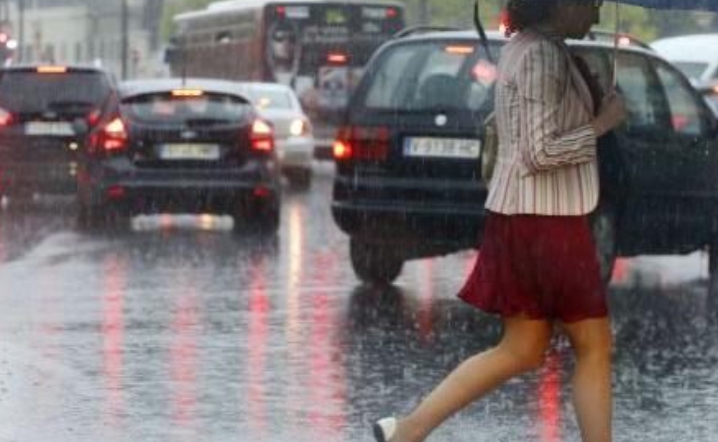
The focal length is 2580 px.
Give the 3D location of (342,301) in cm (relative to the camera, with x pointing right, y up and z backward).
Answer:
(-10, -48, -1548)

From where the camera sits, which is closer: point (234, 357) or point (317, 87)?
point (234, 357)

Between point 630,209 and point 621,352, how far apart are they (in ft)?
8.77

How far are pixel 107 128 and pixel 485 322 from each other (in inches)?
340

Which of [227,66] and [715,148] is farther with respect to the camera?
[227,66]

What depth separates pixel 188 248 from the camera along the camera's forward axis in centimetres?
2043

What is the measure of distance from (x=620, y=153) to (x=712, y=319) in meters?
4.69

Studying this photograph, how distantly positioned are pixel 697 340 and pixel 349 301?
9.24 feet

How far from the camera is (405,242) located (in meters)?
15.8

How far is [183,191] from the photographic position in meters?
22.1

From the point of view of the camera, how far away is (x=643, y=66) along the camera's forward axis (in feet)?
51.0

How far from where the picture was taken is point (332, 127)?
135 feet

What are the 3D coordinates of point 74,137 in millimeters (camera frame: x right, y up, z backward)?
(-2876, 848, -26229)

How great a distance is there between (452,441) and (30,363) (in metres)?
3.03

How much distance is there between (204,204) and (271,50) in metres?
22.5

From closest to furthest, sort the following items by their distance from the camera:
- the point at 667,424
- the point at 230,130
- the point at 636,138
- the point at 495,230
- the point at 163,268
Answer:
the point at 495,230 < the point at 667,424 < the point at 636,138 < the point at 163,268 < the point at 230,130

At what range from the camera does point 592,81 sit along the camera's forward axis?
8250 millimetres

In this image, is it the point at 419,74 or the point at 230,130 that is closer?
the point at 419,74

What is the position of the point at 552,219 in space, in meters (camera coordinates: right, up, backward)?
(0.59, 0.01, -7.88)

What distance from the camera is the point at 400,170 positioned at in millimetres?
15740

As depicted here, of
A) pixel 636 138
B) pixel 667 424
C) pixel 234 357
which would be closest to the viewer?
pixel 667 424

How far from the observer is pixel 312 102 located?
42151 millimetres

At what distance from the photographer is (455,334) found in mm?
13555
